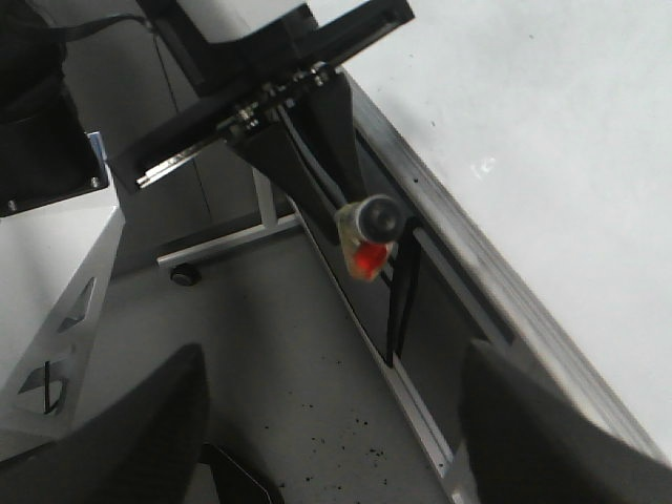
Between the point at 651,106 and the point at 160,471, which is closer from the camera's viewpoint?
the point at 160,471

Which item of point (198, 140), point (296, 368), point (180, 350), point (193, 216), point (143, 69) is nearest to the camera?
point (180, 350)

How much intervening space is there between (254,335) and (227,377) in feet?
0.35

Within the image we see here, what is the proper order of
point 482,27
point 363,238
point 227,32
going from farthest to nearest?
point 482,27
point 227,32
point 363,238

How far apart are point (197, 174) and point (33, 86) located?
0.81m

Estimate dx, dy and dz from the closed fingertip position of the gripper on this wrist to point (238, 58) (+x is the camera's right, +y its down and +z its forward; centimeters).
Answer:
(-4.3, -10.8, 9.9)

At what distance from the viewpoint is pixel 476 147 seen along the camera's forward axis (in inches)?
12.14

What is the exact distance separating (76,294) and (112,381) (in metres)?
0.75

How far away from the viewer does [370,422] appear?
1005 millimetres

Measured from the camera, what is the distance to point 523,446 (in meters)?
0.08

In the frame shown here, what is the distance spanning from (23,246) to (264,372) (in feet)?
2.35

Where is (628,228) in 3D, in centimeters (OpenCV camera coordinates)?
(13.6, -0.6, 24.5)

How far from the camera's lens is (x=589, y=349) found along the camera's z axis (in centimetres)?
24.9

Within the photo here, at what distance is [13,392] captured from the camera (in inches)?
15.01

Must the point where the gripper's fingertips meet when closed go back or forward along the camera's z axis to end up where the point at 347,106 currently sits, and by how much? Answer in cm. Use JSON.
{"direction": "forward", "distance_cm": 12.0}

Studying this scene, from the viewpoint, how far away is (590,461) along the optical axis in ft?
0.23

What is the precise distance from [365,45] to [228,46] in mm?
65

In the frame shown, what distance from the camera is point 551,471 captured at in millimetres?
72

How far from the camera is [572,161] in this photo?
0.877 ft

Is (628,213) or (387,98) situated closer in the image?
(628,213)

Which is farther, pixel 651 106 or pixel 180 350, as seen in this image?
pixel 651 106

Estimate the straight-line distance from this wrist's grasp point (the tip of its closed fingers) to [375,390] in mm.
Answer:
960

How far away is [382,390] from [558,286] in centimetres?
82.0

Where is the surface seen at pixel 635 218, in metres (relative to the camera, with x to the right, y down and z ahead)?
(0.139, -0.010, 0.243)

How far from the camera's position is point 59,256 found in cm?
42.4

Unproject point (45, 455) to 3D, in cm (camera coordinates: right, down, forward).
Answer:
(-4.1, 3.0, 7.2)

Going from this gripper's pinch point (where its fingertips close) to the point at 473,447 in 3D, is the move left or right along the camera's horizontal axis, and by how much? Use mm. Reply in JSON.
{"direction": "right", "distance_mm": 27}
